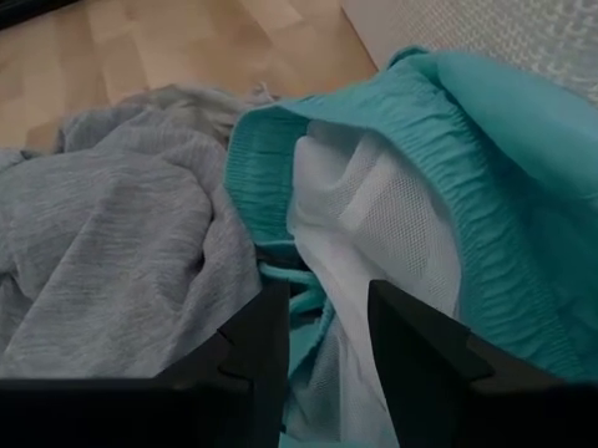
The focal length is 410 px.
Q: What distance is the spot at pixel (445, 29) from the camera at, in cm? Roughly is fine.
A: ~22 centimeters
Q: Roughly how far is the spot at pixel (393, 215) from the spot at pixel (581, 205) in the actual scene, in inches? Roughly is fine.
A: ~2 inches
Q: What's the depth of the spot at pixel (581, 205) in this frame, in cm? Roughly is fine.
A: ~13 centimeters
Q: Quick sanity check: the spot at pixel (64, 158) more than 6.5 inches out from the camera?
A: yes
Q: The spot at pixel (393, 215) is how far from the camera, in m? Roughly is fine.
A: ~0.15 meters
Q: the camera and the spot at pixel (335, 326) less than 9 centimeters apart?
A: no
